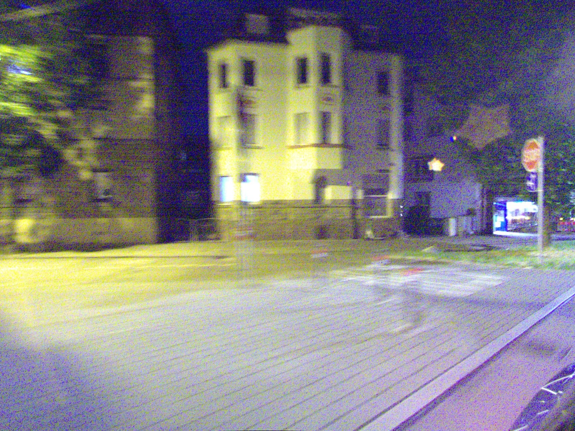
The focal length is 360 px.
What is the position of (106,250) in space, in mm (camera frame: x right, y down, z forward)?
(-7824, 1462, 15021)

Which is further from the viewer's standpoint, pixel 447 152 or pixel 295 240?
pixel 447 152

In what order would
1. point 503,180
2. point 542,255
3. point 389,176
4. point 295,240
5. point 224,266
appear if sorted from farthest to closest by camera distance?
point 389,176 > point 295,240 > point 503,180 > point 542,255 > point 224,266

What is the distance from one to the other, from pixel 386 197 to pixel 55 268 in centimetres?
1692

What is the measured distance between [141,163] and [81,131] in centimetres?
336

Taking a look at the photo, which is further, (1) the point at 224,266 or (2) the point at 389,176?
(2) the point at 389,176

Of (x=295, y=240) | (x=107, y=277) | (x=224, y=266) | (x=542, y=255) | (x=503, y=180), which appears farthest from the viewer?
(x=295, y=240)

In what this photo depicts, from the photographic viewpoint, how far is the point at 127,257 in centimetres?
1374

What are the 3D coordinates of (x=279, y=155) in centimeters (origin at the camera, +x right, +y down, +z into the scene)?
(-47, -312, 1924)

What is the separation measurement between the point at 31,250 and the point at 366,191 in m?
16.9

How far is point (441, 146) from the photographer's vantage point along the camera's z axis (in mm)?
28027

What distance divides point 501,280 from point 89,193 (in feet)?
58.7

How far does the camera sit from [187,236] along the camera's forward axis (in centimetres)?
2117

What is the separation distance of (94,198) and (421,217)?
69.2 feet

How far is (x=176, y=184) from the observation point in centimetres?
2457

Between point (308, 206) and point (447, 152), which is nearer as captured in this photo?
point (308, 206)

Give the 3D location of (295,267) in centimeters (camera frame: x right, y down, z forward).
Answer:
(22, 151, 1072)

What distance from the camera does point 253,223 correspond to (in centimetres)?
1895

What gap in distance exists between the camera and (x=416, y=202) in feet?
97.2

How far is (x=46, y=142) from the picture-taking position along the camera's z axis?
14039 mm

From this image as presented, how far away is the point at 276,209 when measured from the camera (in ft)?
63.2

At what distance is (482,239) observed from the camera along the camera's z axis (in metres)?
20.9

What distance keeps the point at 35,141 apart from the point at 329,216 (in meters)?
14.0
